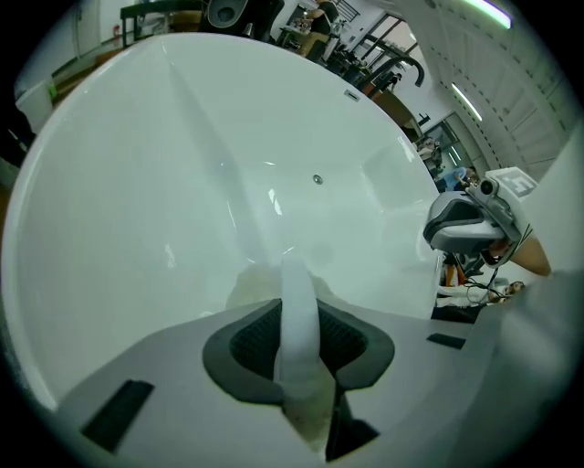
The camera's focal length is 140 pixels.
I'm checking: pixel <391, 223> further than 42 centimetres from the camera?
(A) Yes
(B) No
(A) Yes
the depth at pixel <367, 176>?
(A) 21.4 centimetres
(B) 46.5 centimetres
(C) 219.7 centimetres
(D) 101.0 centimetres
(D) 101.0 centimetres
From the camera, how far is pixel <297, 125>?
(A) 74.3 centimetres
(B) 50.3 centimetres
(B) 50.3 centimetres
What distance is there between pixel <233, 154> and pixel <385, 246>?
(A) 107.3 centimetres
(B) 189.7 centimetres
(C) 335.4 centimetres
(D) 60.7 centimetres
(A) 107.3 centimetres
